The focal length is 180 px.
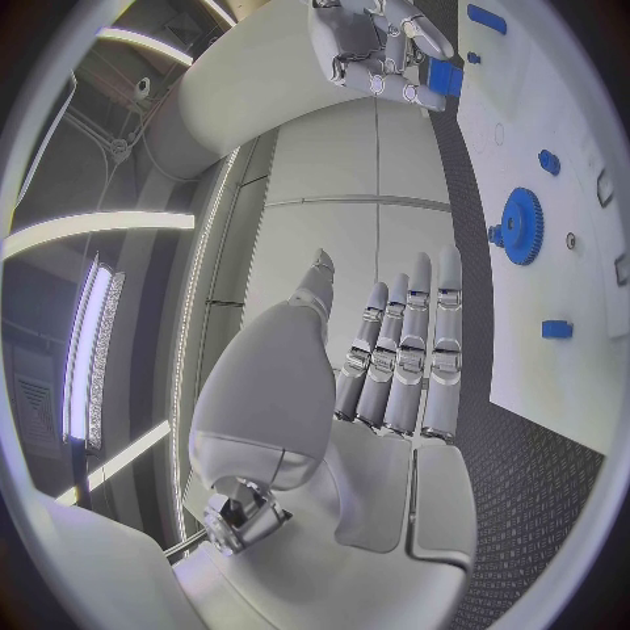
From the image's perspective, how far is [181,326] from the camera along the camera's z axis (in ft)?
3.698

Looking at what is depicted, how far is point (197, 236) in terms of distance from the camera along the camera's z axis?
1.235m

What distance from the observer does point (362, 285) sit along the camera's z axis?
921mm

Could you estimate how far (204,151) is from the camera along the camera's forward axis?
3.527 feet

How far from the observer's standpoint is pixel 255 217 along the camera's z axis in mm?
1449

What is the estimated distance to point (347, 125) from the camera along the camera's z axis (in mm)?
973

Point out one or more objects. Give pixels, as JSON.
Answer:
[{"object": "blue block", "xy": [444, 82]}]

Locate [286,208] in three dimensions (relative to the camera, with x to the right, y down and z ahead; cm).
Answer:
(-20.2, -59.4, 111.4)

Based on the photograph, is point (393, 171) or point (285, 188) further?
point (285, 188)

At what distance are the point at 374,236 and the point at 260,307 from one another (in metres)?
0.783

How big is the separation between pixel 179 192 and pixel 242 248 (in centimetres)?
104.2

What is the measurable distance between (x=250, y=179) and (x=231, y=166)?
8.44 inches

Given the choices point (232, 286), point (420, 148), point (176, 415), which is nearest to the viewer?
point (420, 148)

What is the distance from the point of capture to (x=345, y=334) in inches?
36.86

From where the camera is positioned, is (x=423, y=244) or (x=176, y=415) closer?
(x=423, y=244)

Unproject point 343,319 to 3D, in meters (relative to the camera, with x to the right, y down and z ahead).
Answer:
(0.142, 0.010, 0.945)

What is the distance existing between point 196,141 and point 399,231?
1.579 m

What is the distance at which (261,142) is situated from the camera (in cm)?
155.3
